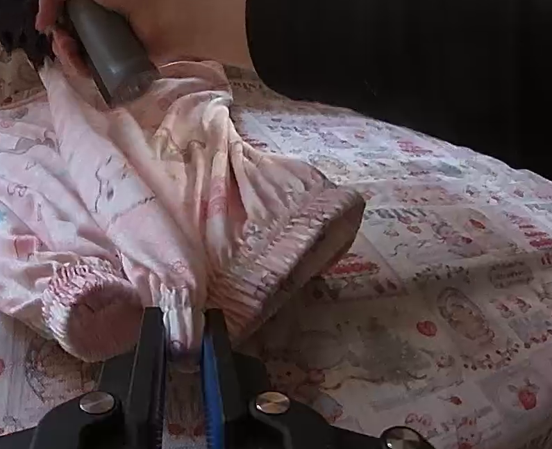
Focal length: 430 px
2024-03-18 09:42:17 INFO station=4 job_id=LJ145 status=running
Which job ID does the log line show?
The job ID shown is LJ145.
From the camera, how far is the spot at pixel column 514, row 315? Use a full sentence.
The spot at pixel column 514, row 315 appears at a camera distance of 191 millimeters.
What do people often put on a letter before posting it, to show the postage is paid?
A stamp
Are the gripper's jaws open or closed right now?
Nearly closed, with fabric between them
I need to know if the spot at pixel column 144, row 49 is closer than 91 millimeters to the camera. True or false?
False.
Let me know the depth of the patterned tablecloth at column 491, row 302. Use a full sentence.
The depth of the patterned tablecloth at column 491, row 302 is 197 millimeters.
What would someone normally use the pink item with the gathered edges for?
It looks like a piece of clothing, so it would be worn on the body.
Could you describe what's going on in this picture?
A pink garment with gathered, elasticated openings lies on a pale fabric printed with small red and pink pictures. Dark gripper jaws reach in from the bottom towards the garment, and a grey cylindrical object is at the upper left. The background at the upper right is very dark.
